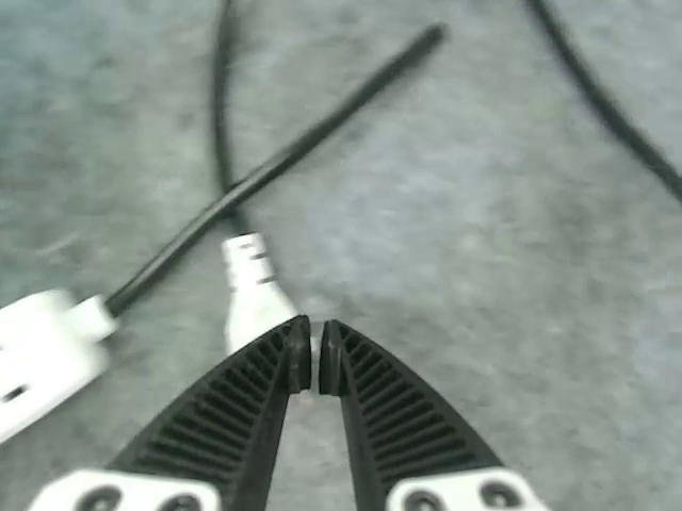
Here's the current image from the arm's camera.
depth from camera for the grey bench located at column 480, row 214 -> In this image, the depth of the grey bench located at column 480, row 214 is roughly 16.6 cm.
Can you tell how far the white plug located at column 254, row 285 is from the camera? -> The camera's distance to the white plug located at column 254, row 285 comes out to 15.3 cm.
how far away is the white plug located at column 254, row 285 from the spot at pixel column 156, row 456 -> Straight-line distance, the spot at pixel column 156, row 456 to the white plug located at column 254, row 285: 7.6 cm.
